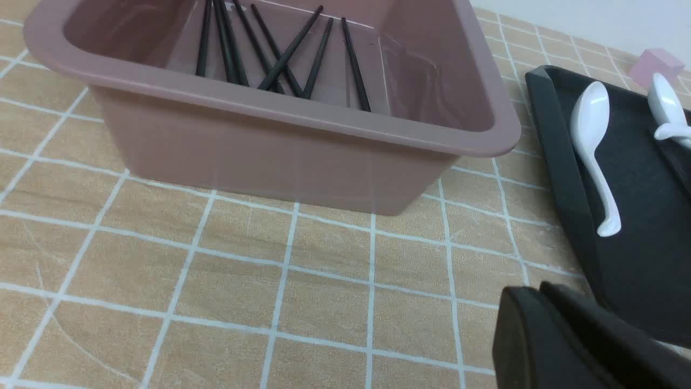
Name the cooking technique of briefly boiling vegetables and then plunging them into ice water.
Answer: Blanching.
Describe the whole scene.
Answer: A mauve plastic bin holding several thin black sticks sits on a beige tiled surface with pale grout lines. To its right is a black tray with white utensils in it, and a small pink object is near the top right corner. Part of a dark gripper shows at the bottom right.
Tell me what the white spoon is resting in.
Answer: The white spoon is resting in a black tray.
Work out how far pixel <270, 80> is from the camera's viewpoint.
Answer: I'd estimate 35.9 centimeters.
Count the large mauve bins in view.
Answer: One bin.
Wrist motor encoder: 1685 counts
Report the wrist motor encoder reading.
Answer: The wrist motor encoder reads 1685 counts.
whats closer to the camera the tray at <561, 178> or the box at <269, 156>
Answer: The box is closer.
